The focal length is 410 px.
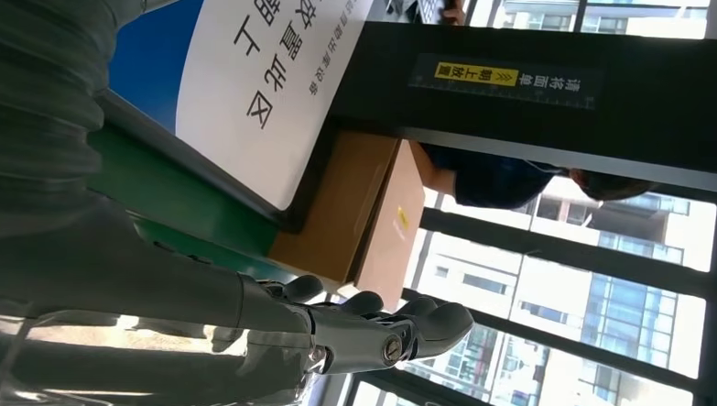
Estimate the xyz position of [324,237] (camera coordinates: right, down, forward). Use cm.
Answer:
(-4.1, 4.3, 50.4)

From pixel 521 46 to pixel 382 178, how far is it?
21.8 cm

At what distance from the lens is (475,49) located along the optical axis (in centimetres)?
46.7

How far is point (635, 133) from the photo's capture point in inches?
14.75

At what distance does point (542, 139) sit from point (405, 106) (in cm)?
15.4

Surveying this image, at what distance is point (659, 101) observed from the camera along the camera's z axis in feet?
1.232

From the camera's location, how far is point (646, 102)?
1.245 feet

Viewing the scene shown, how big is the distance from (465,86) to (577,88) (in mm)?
114

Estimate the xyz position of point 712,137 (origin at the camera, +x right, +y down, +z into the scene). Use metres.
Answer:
(0.311, -0.058, 0.349)

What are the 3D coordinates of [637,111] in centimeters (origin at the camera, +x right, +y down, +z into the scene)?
(26.6, -8.7, 38.0)

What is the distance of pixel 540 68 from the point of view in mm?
433

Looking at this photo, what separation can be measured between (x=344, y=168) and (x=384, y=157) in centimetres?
5.2

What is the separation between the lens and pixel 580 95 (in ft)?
1.335

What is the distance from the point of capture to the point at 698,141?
0.352 m

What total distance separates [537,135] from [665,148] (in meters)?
0.110

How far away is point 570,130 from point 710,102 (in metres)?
0.116

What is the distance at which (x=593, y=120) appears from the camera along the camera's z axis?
394 millimetres

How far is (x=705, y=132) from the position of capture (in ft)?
1.157
